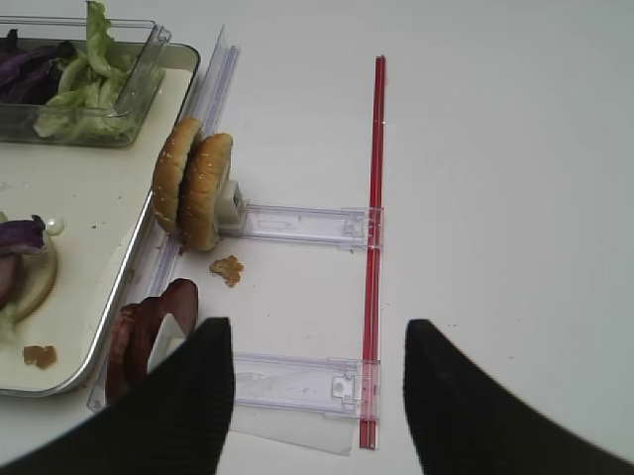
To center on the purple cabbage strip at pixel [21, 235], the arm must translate left.
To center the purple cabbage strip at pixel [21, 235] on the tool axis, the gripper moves 21.1 cm left and 6.2 cm down.
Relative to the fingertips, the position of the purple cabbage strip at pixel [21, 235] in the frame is higher.
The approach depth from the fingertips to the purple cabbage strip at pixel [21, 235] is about 22.3 cm.
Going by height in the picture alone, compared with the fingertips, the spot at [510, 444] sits lower.
